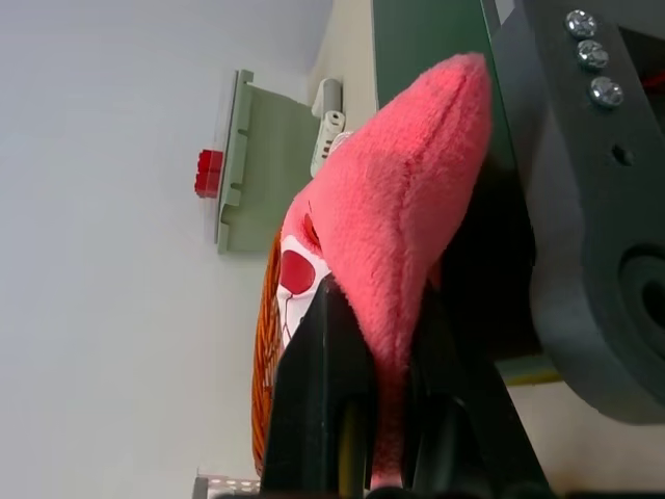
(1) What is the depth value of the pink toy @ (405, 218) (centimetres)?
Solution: ~6.6 cm.
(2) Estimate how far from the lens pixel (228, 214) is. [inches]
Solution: ~21.2 in.
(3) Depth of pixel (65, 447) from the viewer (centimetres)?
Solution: ~50.0 cm.
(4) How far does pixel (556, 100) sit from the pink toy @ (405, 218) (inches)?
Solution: ~2.0 in.
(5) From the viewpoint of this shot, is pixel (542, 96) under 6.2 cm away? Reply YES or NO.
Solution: NO.
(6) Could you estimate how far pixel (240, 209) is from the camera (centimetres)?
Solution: ~53.8 cm.
